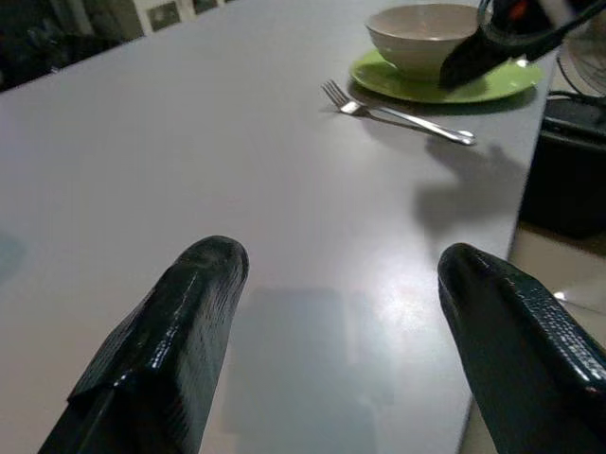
Question: What is the distance between the camera and the fork at [398, 112]?
A: 9.6 inches
B: 25.1 inches
C: 40.5 inches
D: 15.6 inches
Answer: D

Question: What is the distance between the camera and the spot at [539, 18]?
A: 6.9 inches
B: 10.1 inches
C: 4.7 inches
Answer: B

Question: What is the distance between the camera and the spot at [472, 111]?
A: 7.7 inches
B: 15.6 inches
C: 63.6 inches
D: 31.5 inches
Answer: B

Question: What is the distance between the camera and the spot at [307, 389]?
A: 1.0 inches
B: 7.6 inches
C: 3.9 inches
D: 2.0 inches
Answer: B

Question: What is the distance between the camera and the spot at [297, 277]?
A: 5.5 inches
B: 9.7 inches
Answer: B

Question: What is the distance between the camera and the spot at [270, 118]?
A: 16.1 inches
B: 30.9 inches
Answer: A

Question: Relative to the camera, is the spot at [255, 186] farther off than the spot at [227, 288]?
A: No
B: Yes
Answer: B

Question: Estimate the real-world distance between the fork at [398, 112] and the spot at [307, 389].
A: 20.1 inches
B: 11.8 inches
Answer: B

